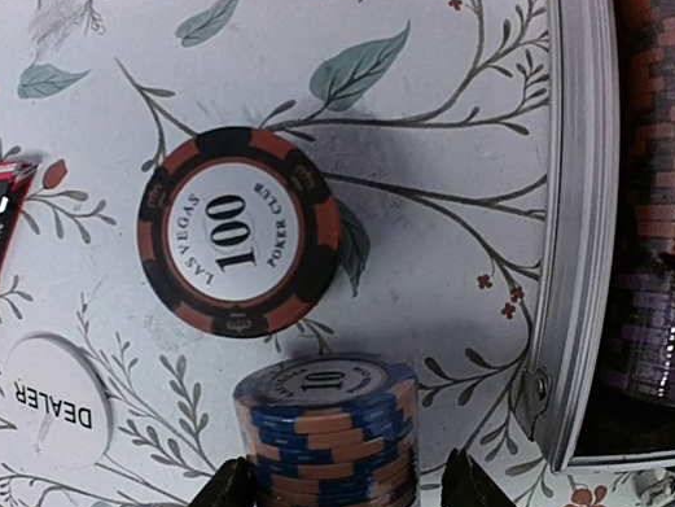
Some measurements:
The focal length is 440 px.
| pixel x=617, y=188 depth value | 75 millimeters |
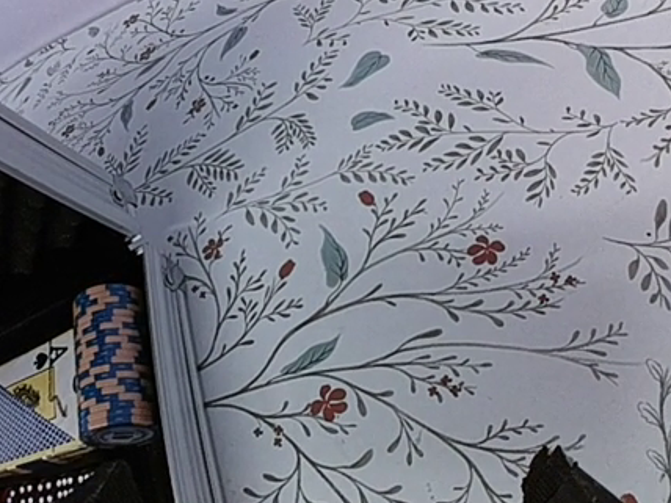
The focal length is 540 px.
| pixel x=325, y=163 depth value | 271 millimeters |
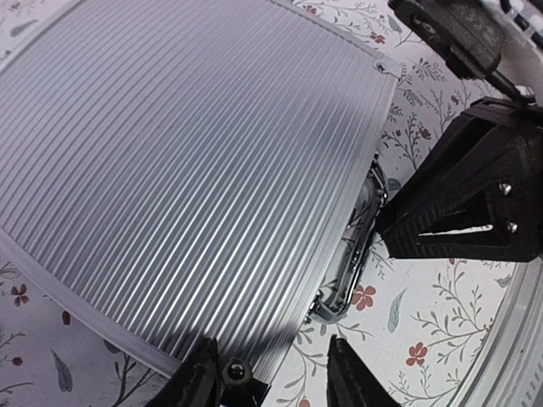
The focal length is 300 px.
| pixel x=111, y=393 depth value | 130 millimeters |
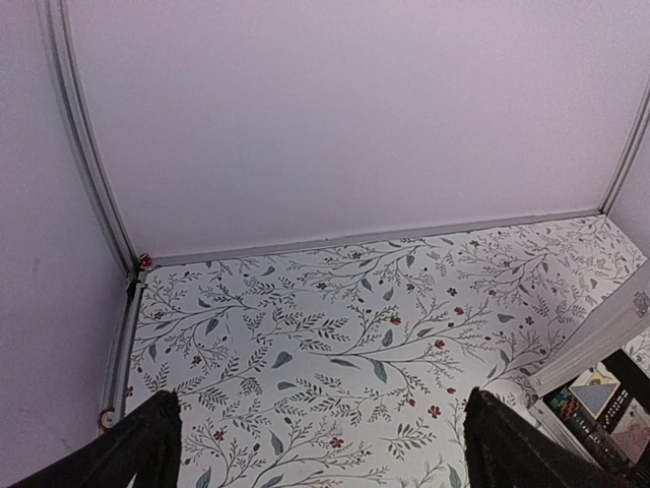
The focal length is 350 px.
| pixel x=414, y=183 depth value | 606 millimeters |
